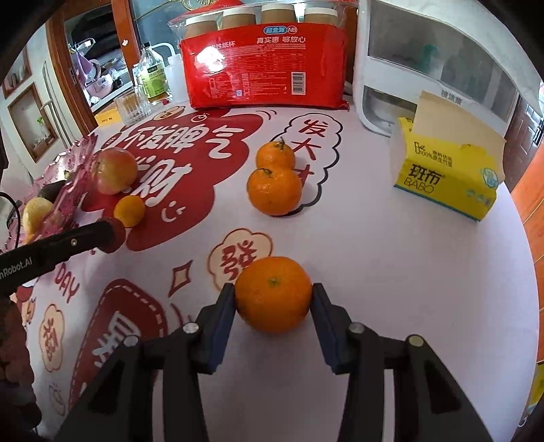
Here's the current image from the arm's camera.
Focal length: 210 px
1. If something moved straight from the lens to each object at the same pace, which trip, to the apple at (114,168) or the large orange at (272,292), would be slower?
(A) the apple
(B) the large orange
A
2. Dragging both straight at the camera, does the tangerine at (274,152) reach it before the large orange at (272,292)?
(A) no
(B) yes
A
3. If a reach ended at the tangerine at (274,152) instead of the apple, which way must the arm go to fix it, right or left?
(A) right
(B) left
B
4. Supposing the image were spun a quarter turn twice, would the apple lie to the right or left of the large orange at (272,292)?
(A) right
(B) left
A
